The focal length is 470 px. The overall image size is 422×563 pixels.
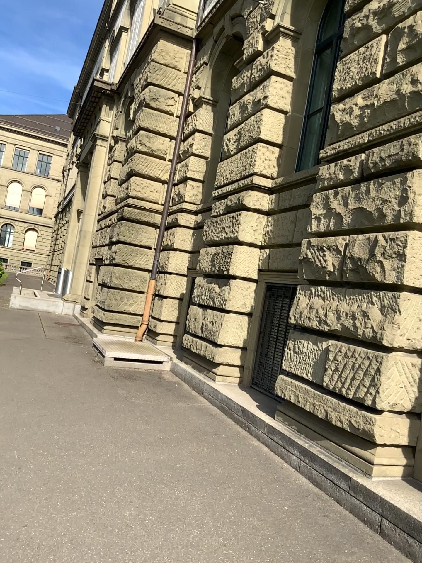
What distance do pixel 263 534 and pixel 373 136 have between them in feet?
11.7

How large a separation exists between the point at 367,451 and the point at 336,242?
1924 mm

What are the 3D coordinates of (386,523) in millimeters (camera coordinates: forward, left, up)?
(3309, -1247, -1751)

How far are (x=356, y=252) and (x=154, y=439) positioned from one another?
2.62 metres

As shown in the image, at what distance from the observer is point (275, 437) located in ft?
15.9

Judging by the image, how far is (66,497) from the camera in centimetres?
319

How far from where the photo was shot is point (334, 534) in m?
3.25

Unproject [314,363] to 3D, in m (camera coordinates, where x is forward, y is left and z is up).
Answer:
(4.62, -1.03, -0.86)

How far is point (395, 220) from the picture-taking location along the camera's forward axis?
3.95m

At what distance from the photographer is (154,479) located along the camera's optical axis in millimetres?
3676

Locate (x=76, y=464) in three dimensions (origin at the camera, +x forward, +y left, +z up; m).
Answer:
(3.75, 1.07, -1.51)

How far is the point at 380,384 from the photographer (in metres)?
3.83

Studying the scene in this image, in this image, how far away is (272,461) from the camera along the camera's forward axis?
4.50 m

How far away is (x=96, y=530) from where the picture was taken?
9.35 feet

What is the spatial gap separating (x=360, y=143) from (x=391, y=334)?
1991 mm

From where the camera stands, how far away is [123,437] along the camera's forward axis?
4.49m
